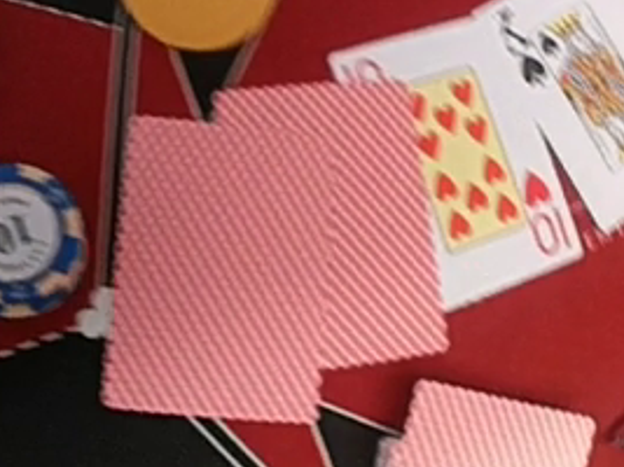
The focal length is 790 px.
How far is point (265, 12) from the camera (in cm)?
25.1
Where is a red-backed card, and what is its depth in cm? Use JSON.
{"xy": [384, 316], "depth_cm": 23.7}
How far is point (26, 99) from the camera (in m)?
0.237
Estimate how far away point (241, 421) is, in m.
0.226
